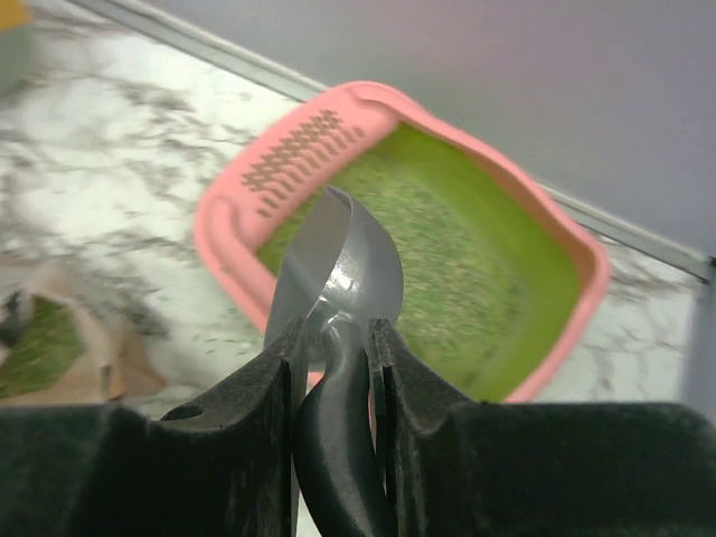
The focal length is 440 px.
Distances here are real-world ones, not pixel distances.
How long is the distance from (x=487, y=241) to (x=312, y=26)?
31.6 centimetres

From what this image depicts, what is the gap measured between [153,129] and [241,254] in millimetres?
251

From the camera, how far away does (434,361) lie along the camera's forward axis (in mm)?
479

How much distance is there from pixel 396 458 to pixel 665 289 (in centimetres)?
60.0

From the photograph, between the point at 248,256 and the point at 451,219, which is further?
the point at 451,219

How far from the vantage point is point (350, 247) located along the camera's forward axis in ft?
0.569

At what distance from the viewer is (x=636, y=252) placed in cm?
55.5

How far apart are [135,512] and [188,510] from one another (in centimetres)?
1.3

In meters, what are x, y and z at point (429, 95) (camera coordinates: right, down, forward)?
(0.081, -0.205, 0.515)

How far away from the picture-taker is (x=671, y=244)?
569mm

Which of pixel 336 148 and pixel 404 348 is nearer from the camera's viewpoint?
pixel 404 348

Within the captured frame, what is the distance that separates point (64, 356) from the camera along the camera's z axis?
0.385m

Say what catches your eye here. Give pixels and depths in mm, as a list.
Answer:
- grey metal scoop (340, 262): 169 mm

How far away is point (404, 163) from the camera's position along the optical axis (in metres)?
0.531

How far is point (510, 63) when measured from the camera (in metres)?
0.432

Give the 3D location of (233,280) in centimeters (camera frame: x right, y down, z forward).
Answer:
(-11.6, 0.9, 40.3)

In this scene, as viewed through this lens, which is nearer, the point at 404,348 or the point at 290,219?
the point at 404,348

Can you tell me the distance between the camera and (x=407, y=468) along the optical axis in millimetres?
63
